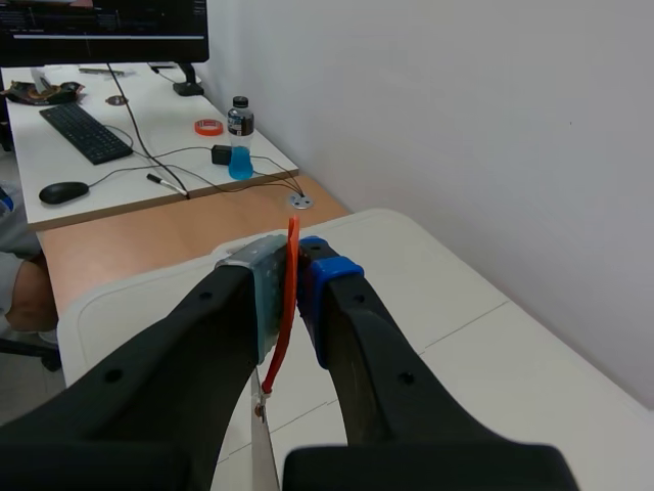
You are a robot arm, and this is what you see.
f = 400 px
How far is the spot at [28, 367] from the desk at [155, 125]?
about 95.9 cm
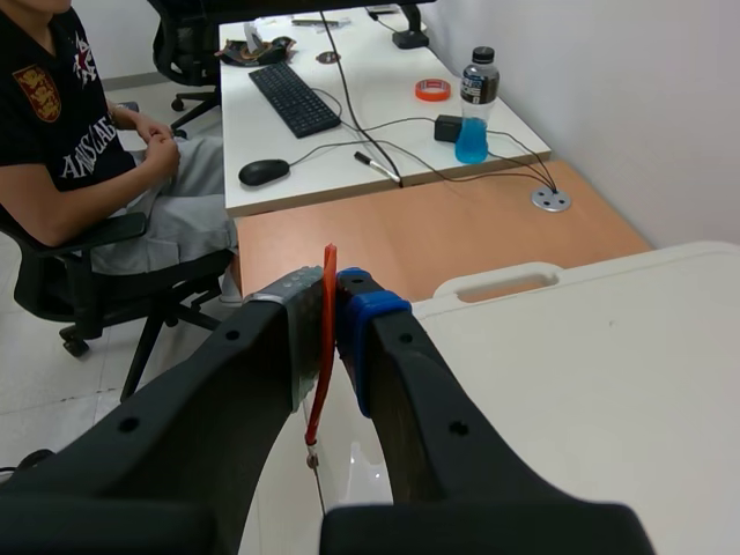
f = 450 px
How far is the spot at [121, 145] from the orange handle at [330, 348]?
about 131.2 cm
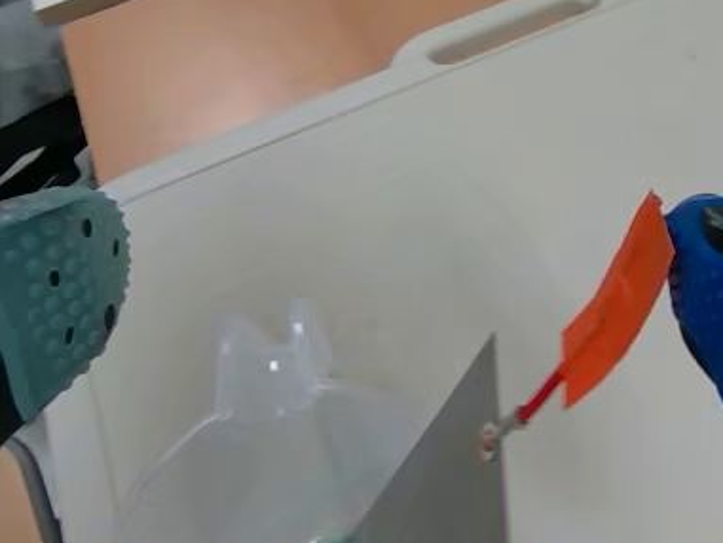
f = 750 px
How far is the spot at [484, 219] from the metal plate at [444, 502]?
about 17.2 cm
